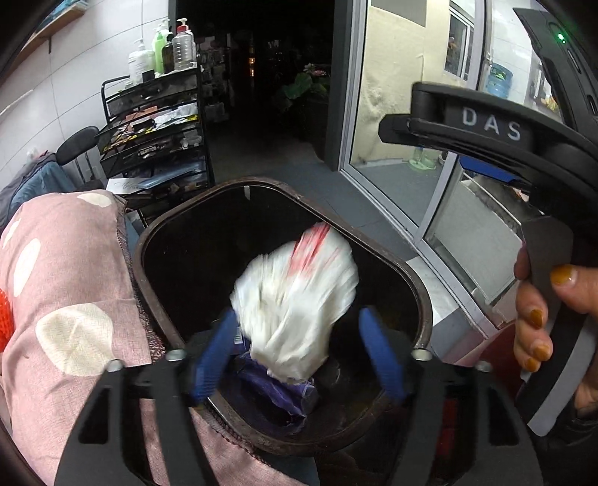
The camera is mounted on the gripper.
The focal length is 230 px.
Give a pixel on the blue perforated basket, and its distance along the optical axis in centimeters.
Not visible
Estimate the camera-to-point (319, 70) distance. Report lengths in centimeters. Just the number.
173.2
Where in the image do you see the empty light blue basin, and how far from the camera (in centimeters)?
Empty light blue basin not visible
